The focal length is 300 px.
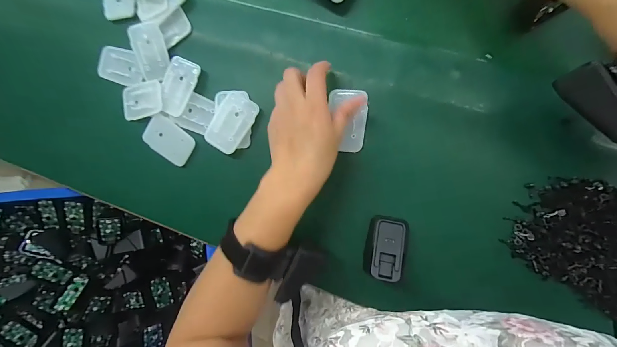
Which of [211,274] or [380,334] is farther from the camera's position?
[211,274]

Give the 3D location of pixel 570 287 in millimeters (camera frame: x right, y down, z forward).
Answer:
(269, 117, 305)

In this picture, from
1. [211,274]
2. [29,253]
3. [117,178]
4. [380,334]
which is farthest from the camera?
[117,178]

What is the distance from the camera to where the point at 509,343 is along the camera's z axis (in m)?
0.198

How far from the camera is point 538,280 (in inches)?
12.10

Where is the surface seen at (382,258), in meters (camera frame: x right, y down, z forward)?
(0.078, 0.089, 0.314)

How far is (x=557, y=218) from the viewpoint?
298 millimetres

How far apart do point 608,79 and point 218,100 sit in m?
0.358

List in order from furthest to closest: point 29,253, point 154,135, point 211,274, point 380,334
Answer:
point 29,253 → point 154,135 → point 211,274 → point 380,334

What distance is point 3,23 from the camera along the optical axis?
495 millimetres

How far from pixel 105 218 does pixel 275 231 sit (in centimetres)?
42.9

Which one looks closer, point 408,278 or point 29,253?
point 408,278

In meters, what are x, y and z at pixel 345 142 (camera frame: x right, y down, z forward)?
(0.042, -0.036, 0.337)

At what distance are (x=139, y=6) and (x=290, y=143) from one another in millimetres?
271

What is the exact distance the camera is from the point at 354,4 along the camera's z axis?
0.349 meters

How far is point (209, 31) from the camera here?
1.208 feet

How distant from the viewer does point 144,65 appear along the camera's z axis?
37.2 cm

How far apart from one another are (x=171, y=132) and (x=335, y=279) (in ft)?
0.890

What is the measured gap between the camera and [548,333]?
7.70 inches

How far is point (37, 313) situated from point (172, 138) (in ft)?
1.615

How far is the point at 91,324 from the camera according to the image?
55.0cm

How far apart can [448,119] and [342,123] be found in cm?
12.8

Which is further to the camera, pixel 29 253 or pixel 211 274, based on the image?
pixel 29 253
